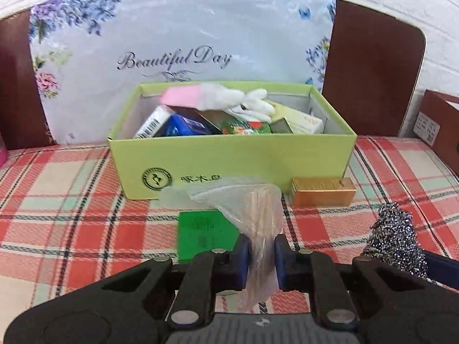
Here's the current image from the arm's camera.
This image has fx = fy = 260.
**Looking at this image, is the gold box seen at (310,192) placed to the right or the left of the green box seen at (154,164)?**
right

**The gold box seen at (310,192): which way does the flowered plastic cover seen at (102,42) have to move to get there, right or left?**
right

**Which way in the image, up or down, should the robot move the green box seen at (154,164) to put it at the flowered plastic cover seen at (102,42)?**
up

**Image-space vertical direction needed to move the gold box seen at (310,192) onto the flowered plastic cover seen at (102,42): up or down?**
up

**Is the gold box seen at (310,192) under 2 centimetres across? True or false?**
false

